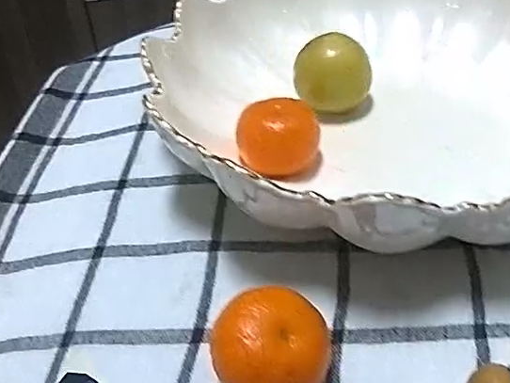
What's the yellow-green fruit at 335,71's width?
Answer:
46 millimetres
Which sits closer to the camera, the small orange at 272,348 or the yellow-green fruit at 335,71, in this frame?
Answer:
the small orange
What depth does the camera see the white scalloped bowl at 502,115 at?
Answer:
353 millimetres
